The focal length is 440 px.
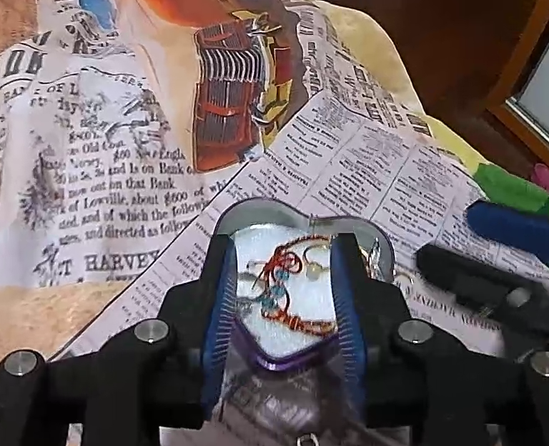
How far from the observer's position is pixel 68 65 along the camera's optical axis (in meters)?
0.30

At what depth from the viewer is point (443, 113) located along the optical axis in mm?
1252

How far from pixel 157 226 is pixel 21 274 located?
9.3cm

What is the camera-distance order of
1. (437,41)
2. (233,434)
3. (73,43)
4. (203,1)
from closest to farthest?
(233,434) < (73,43) < (203,1) < (437,41)

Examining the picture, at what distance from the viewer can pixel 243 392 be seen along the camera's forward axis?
0.710 ft

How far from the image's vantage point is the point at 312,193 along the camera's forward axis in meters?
0.29

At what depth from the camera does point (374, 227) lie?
24.7cm

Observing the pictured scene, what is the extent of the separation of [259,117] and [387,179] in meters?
0.11

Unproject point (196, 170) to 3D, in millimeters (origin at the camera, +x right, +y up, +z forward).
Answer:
(-54, 36, 301)

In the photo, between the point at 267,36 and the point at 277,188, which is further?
the point at 267,36

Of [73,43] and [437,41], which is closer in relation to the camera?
[73,43]

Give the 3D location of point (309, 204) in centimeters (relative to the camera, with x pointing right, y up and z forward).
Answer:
(2.3, 1.2, 29.1)

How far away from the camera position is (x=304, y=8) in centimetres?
46.6

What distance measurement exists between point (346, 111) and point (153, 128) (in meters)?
0.16

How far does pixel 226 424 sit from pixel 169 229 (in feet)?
0.42

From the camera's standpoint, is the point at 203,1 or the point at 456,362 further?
the point at 203,1

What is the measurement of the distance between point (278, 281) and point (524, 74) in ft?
3.86

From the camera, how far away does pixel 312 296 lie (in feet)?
0.76

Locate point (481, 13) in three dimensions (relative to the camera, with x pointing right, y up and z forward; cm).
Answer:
(93.6, 89.9, 164.5)

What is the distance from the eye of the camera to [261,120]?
0.34 meters

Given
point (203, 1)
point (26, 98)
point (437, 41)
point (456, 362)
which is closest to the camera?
point (456, 362)

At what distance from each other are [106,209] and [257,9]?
1.155 feet

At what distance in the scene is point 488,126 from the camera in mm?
1231
